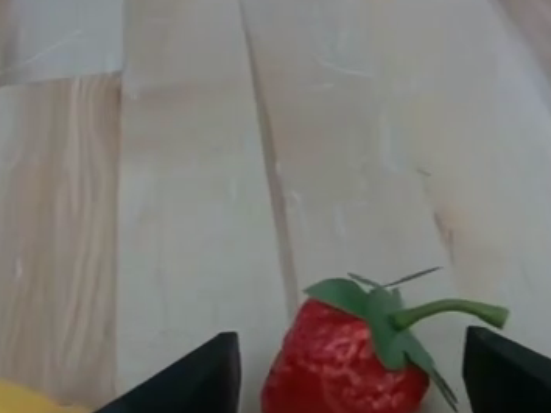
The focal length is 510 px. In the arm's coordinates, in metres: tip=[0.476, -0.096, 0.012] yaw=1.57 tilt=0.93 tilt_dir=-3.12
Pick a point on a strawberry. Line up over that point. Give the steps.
Strawberry: at (347, 370)
Where the gripper would land: (349, 351)
Offset right in the image ~ -0.002 m
Offset up in the image ~ -0.008 m
Image right, in the arm's axes = (cos(yaw), sin(yaw)) = (cos(1.57), sin(1.57)) = (0.001, 1.000)
Image up, in the arm's axes = (-sin(yaw), cos(yaw)) = (-1.000, 0.001)
Move = offset right * image right + offset up * image up = -0.002 * (0.001, 1.000) + (-0.008) * (-1.000, 0.001) = (0.008, -0.002) m
New position = tip + move = (0.476, -0.096) + (0.008, -0.002) = (0.484, -0.098) m
Distance to move = sqrt(0.008**2 + (-0.002)**2) = 0.008 m
Lined up before moving (within 0.02 m)? 0.008 < 0.02, so yes
